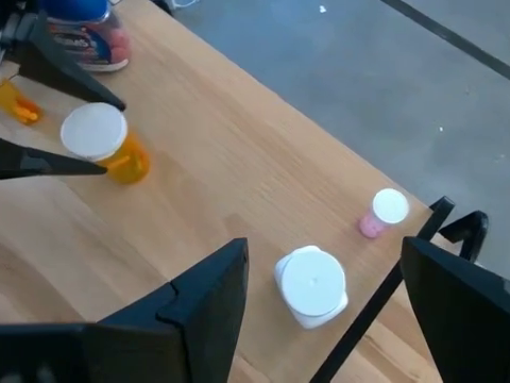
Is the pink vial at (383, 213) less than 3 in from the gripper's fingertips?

no

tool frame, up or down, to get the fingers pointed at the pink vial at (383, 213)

Down.

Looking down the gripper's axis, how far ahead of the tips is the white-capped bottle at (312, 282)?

7.9 cm forward.

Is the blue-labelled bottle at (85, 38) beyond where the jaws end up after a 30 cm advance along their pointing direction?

no

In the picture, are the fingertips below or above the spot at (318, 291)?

Above.

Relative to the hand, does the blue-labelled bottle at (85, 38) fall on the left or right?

left

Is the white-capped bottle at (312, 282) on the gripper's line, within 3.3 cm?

no

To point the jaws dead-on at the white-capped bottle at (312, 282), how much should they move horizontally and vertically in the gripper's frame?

0.2 cm left / 6.8 cm down.

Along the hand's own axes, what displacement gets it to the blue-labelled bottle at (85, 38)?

19.9 cm left / 7.7 cm up / 23.3 cm forward.

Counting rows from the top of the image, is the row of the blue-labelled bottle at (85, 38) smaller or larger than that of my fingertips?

Smaller.

